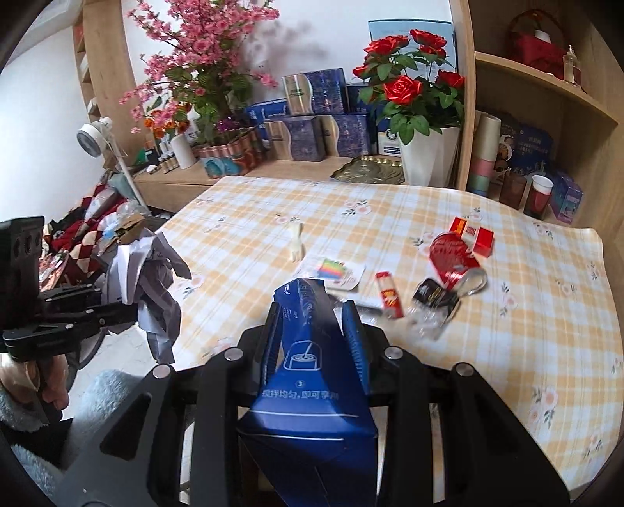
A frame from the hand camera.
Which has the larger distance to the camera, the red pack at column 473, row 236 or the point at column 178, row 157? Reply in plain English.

The point at column 178, row 157 sits farther back.

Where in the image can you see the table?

column 390, row 203

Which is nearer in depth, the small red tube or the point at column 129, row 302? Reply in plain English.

I'd say the point at column 129, row 302.

